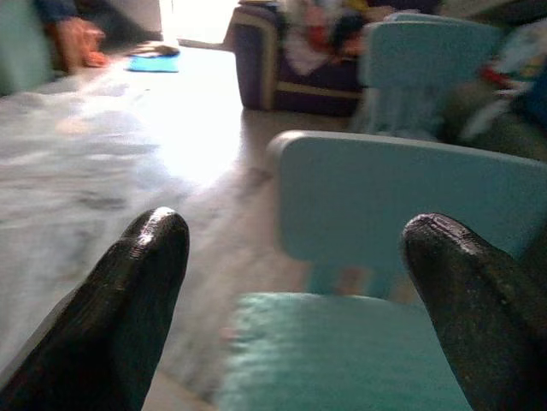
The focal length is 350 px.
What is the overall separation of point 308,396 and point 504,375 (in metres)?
0.364

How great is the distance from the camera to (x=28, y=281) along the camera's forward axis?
1023mm

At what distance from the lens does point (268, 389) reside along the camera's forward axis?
1.292ft

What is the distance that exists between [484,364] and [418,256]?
0.032 m

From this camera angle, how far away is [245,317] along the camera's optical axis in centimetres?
51.2

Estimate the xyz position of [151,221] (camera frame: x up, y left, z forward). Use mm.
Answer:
(-4, 33, 90)

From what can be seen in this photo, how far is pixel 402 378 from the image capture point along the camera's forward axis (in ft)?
1.291

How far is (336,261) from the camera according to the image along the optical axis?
535 mm

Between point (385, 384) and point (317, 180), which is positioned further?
point (317, 180)

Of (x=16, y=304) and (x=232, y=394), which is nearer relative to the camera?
(x=232, y=394)

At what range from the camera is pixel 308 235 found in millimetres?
516

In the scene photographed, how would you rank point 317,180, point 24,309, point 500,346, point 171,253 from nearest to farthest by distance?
1. point 500,346
2. point 171,253
3. point 317,180
4. point 24,309

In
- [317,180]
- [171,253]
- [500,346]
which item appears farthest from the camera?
[317,180]

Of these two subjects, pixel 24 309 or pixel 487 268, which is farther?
pixel 24 309

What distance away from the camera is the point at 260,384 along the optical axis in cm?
40.0

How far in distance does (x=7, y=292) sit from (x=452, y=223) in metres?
1.238

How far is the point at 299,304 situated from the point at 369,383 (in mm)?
139

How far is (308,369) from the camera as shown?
404 millimetres

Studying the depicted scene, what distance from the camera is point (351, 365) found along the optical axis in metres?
0.407

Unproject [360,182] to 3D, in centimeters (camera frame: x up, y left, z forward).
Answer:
(2.9, -11.1, 47.1)

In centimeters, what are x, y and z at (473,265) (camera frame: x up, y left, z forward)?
(-1.3, -4.2, 7.5)

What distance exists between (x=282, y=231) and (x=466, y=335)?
1.445 feet
